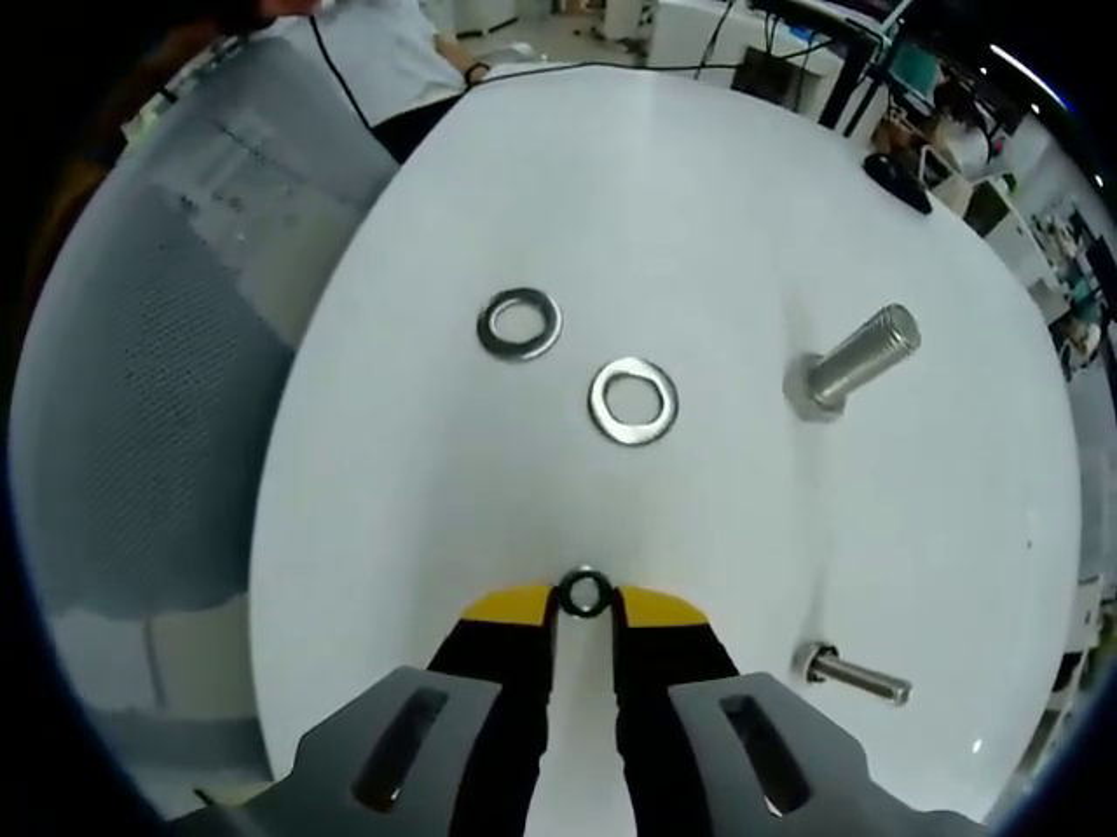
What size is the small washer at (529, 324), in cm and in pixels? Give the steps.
Actual span ~ 3.6 cm
Endpoints: (477, 324), (561, 324)
Apparent span = 561 - 477 = 84 px
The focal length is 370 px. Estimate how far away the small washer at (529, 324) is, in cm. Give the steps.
Distance = focal length * actual span / apparent span = 370 * 3.6 / 84 = 15.9 cm
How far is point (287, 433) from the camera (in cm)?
13.7
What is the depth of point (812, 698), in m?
0.104
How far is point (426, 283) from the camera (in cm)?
15.9
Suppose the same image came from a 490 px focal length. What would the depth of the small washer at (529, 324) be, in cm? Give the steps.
Distance = focal length * actual span / apparent span = 490 * 3.6 / 84 = 21.0 cm
